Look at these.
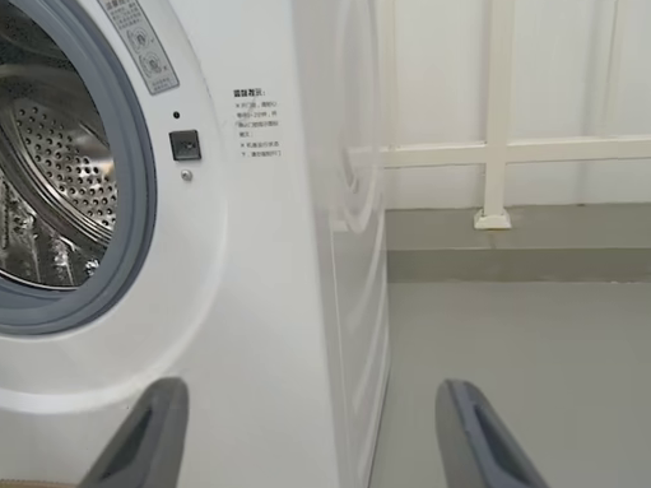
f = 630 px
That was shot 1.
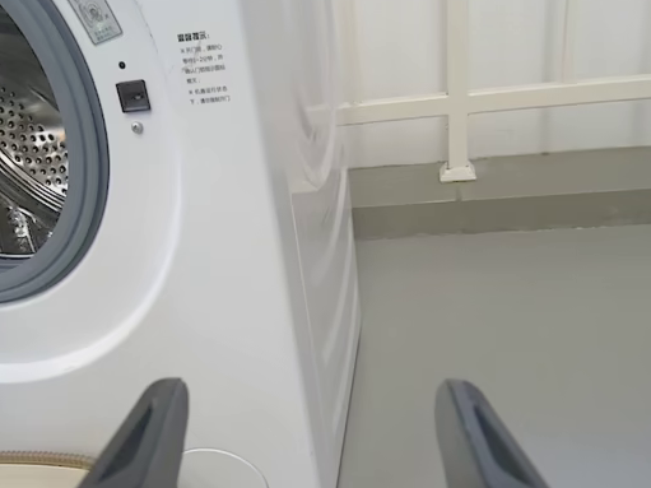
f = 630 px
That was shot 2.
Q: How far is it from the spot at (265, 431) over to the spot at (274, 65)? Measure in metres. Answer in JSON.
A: {"result_m": 0.31}
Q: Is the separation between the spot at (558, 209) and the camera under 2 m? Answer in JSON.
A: {"result": true}
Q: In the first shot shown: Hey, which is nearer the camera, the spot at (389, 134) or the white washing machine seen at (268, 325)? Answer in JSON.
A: {"result": "white washing machine seen at (268, 325)"}
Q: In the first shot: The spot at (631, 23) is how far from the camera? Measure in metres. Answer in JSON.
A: {"result_m": 1.12}
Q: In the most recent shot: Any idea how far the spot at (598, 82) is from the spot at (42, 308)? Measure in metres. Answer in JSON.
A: {"result_m": 1.01}
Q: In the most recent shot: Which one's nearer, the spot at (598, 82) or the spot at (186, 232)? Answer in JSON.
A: {"result": "spot at (186, 232)"}
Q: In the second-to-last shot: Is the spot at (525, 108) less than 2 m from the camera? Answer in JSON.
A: {"result": true}
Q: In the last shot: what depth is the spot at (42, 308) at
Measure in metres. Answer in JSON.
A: {"result_m": 0.54}
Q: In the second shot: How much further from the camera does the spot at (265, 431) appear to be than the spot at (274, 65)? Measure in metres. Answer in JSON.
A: {"result_m": 0.08}
